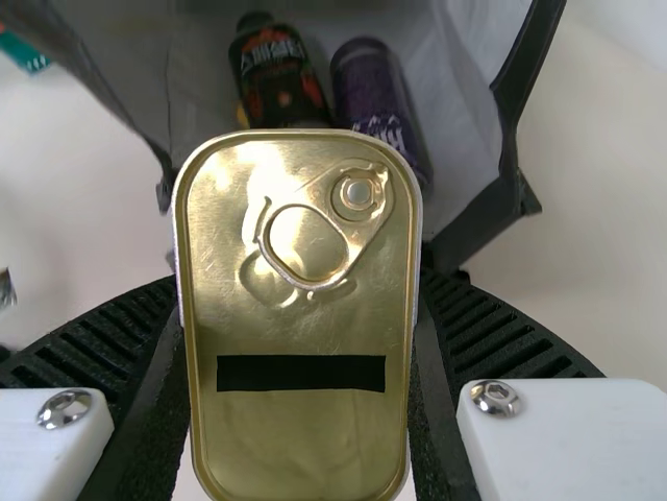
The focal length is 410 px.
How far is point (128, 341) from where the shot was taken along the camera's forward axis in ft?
0.279

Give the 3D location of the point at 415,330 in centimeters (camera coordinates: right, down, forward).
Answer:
(1.8, 1.8, 9.2)

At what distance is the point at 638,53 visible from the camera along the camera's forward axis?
357mm

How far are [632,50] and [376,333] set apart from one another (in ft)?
1.370

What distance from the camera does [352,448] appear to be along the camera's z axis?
98 millimetres

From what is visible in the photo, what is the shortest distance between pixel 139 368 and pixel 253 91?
282mm

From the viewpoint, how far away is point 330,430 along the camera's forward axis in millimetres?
97

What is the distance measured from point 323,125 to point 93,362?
258mm

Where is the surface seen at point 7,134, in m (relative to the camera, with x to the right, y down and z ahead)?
(-0.336, -0.119, 0.417)

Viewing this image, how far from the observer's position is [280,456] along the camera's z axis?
0.098 m

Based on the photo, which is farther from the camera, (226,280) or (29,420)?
(226,280)

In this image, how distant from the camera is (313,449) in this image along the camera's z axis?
98 mm

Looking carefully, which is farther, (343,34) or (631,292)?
(343,34)

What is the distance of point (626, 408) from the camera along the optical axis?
0.193ft

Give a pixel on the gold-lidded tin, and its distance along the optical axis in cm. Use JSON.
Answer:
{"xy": [303, 437], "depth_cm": 9.7}

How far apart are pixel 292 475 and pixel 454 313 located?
2.17 inches

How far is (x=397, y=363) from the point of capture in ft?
0.312

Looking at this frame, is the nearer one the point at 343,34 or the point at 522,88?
the point at 522,88
